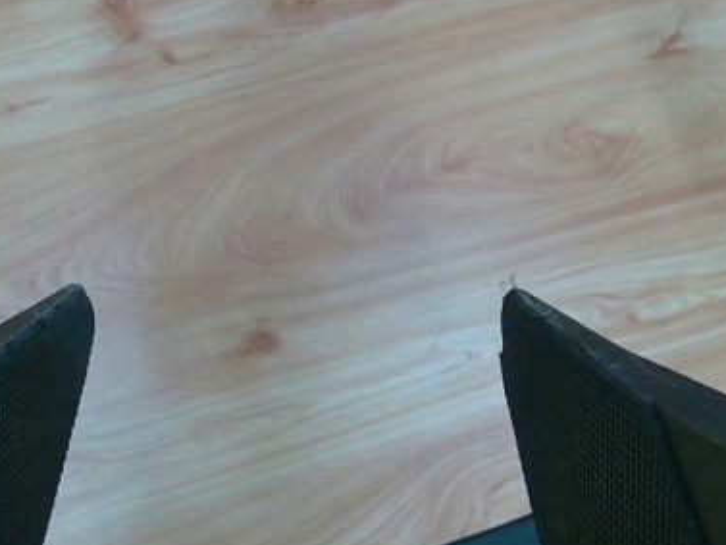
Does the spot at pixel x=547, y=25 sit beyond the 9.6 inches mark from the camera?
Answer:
yes
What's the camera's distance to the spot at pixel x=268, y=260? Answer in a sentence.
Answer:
Looking through the camera, the spot at pixel x=268, y=260 is about 13.9 inches away.
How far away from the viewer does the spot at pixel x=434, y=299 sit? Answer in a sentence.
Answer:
From the viewpoint of this photo, the spot at pixel x=434, y=299 is 14.5 inches away.
